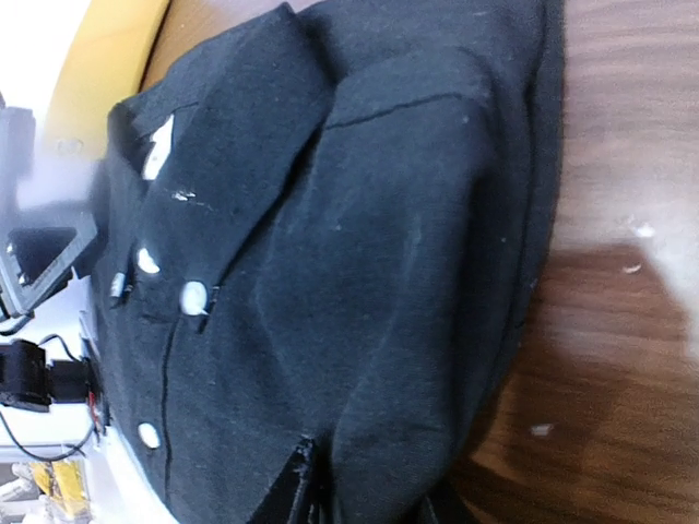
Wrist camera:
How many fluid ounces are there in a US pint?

There are 16 US fluid ounces in a US pint.

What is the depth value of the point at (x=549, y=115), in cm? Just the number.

7.5

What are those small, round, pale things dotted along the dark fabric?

Buttons

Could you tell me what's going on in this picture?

A dark button-up garment lies bunched or folded on a shiny brown wood-grain surface, with the dark tips of a gripper at the bottom edge and some equipment and cables at the left.

